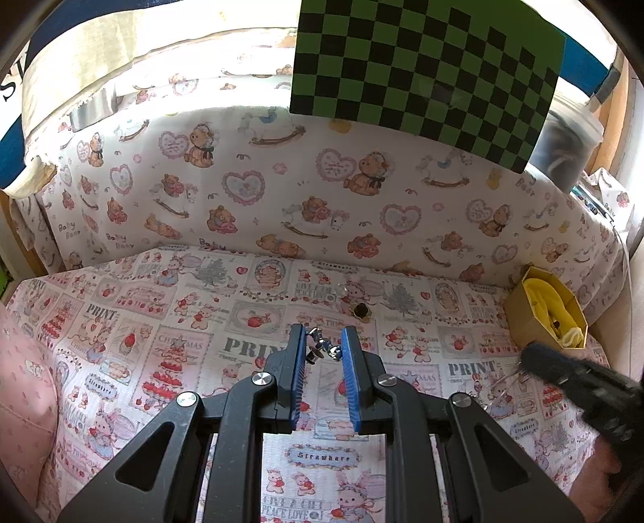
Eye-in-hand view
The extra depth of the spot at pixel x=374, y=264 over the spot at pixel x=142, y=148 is 8.6 cm.
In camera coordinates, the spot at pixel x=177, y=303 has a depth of 18.1 cm.
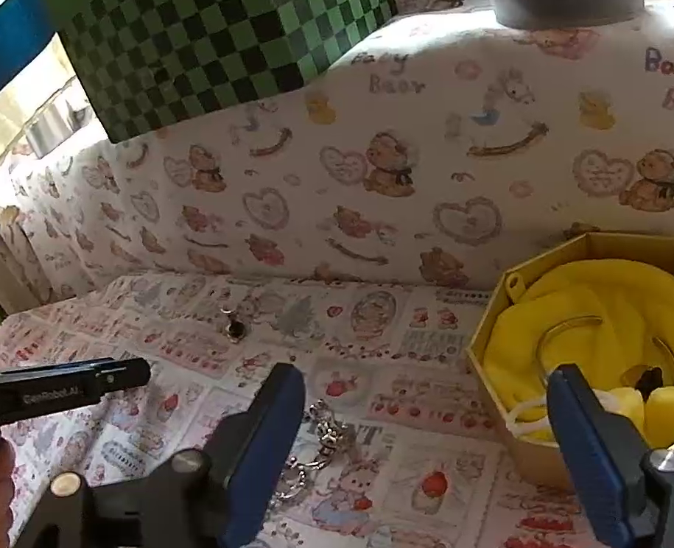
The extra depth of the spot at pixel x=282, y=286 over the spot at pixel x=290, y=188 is 5.3 cm.
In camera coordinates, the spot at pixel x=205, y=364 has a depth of 28.7 cm.
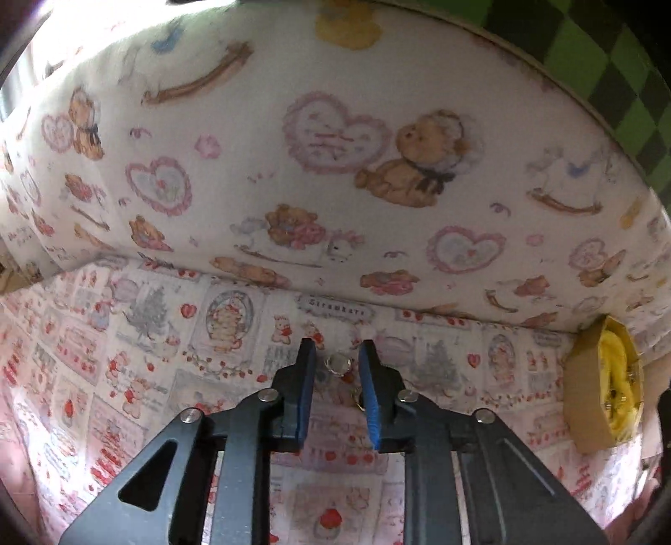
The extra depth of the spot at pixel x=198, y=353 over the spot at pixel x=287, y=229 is 2.1 cm.
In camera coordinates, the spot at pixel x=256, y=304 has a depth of 13.7 cm.
